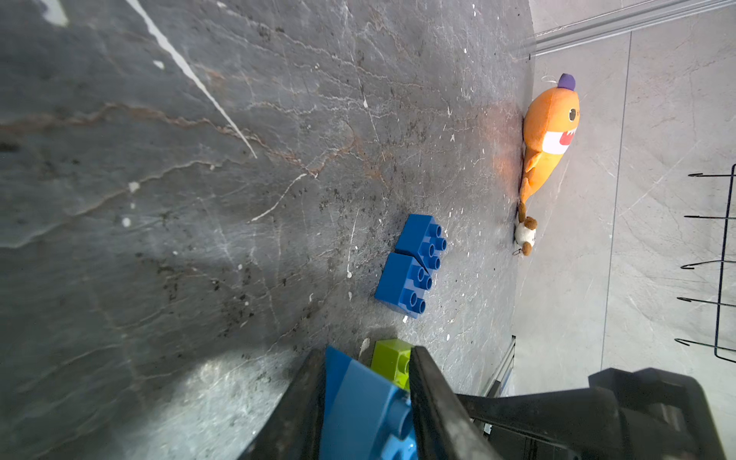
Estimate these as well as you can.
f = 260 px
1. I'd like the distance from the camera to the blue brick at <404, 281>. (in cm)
16.2 centimetres
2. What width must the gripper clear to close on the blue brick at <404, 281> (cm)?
3.2 centimetres
